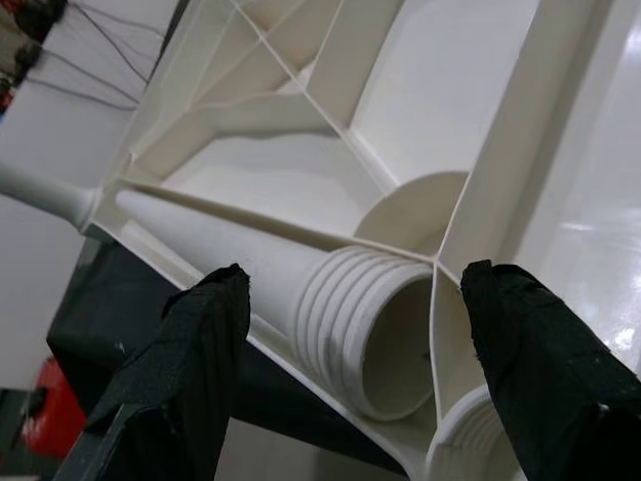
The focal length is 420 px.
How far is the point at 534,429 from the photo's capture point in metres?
0.072

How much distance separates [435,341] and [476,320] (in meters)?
0.019

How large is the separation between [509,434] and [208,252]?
6.12 inches

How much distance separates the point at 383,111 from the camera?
0.652 ft

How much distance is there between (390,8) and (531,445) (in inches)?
8.58

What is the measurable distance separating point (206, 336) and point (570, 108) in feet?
0.464

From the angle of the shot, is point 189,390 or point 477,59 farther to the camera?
point 477,59

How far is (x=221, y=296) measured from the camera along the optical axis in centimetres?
8.5

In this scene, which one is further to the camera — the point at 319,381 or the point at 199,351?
the point at 319,381

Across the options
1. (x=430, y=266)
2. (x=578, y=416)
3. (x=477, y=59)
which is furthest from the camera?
(x=477, y=59)

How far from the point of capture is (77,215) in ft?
1.438

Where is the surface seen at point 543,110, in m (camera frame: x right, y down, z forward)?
(0.078, -0.046, 0.143)

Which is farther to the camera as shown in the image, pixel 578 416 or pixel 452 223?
pixel 452 223

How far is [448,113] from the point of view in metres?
0.168

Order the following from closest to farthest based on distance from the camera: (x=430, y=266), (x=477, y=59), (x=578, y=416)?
1. (x=578, y=416)
2. (x=430, y=266)
3. (x=477, y=59)

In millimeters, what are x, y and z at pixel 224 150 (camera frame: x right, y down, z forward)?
(-67, -63, 285)

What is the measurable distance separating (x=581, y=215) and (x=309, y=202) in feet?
0.378

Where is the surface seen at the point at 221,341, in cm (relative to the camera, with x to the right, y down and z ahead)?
(-2.0, 2.0, 8.0)

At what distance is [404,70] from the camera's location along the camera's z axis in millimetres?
199

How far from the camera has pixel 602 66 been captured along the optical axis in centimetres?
13.9

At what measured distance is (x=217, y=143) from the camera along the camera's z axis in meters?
0.297

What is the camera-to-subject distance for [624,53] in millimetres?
136
